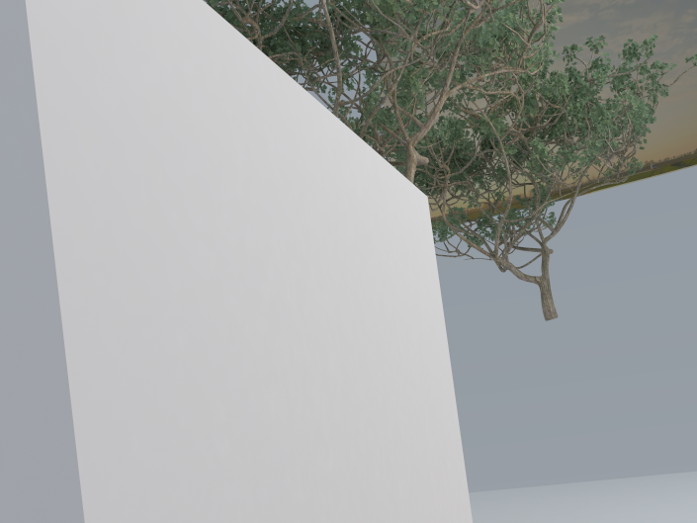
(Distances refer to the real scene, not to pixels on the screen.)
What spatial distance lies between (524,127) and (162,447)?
546 inches

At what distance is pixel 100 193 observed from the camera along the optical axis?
2.05 metres

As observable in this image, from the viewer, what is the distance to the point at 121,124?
2.21 metres

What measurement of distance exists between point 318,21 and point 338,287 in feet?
17.0

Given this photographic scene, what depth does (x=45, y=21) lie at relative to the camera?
1.98 m

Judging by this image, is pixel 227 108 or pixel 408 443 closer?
pixel 227 108

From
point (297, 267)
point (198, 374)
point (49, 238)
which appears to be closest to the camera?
point (49, 238)

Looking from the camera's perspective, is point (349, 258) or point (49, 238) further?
point (349, 258)

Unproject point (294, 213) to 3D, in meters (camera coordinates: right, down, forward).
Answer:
(-0.21, -0.18, 3.32)

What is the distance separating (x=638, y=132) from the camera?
14.2 metres

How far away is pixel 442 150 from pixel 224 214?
1190cm

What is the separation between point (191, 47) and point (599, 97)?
12.5 meters

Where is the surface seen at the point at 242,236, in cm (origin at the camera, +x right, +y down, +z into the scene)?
(-34, -8, 281)

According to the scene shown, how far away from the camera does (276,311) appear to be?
296 cm

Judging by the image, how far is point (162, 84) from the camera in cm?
247

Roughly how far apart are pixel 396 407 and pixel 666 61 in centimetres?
1587

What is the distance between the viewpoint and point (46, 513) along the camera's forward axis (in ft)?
5.79

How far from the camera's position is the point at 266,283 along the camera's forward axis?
2927 millimetres

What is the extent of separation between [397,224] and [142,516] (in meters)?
3.21

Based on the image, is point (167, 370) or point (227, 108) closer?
point (167, 370)

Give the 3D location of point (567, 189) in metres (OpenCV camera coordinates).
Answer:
(4.71, -1.52, 19.10)

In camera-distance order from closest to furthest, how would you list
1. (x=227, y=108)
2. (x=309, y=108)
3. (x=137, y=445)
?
(x=137, y=445) < (x=227, y=108) < (x=309, y=108)

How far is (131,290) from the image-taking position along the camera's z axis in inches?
82.6
